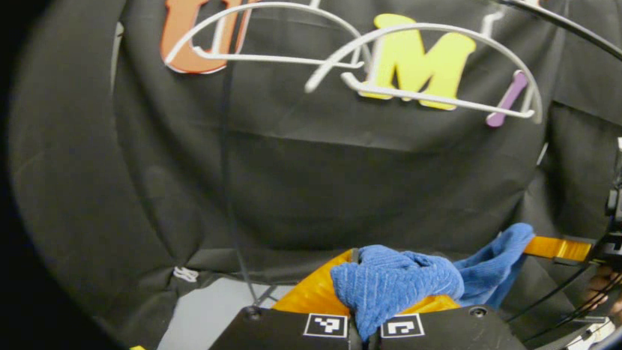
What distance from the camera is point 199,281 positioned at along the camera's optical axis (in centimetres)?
104.3

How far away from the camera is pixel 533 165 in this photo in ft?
2.108

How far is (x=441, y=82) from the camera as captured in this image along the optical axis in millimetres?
576

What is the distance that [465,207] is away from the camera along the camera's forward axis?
0.800 metres

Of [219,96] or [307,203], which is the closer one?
[219,96]

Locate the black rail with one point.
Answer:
(548, 10)

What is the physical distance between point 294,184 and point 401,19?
66.5cm

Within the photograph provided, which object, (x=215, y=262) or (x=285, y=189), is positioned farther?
(x=215, y=262)

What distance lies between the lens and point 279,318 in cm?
7.7

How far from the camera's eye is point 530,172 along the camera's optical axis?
660 mm

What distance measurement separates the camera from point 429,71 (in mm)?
563

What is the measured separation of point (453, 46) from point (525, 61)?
270mm

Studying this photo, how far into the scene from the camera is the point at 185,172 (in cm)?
77.5

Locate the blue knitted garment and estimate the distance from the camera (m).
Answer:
[393, 283], 0.089 m

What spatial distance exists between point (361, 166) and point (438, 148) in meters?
0.263

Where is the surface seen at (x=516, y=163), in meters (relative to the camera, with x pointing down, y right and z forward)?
(-0.025, 0.762, 0.655)

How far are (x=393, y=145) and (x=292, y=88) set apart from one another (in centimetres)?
36.3

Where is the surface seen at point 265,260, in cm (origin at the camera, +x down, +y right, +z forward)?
(46.1, -23.4, 107.0)

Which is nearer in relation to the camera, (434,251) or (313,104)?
(313,104)
